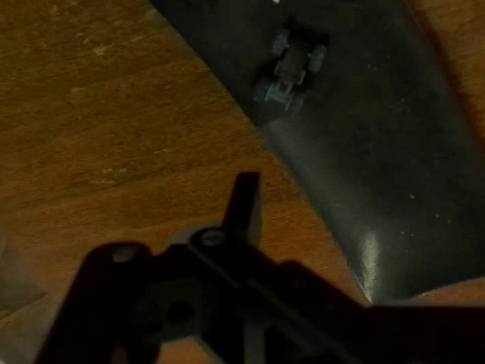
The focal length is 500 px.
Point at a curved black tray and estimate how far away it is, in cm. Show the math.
Pixel: (391, 149)
Edge pixels: (258, 129), (411, 10)
Size in the image = √((411 − 258)² + (129 − 10)²) = 194 px
Actual size ≈ 10.1 cm
Distance = focal length × actual size ÷ size in the image = 500 × 10.1 ÷ 194 = 26.0 cm
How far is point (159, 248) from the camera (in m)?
0.363
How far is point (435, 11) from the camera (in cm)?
23.4
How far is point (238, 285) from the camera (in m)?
0.095
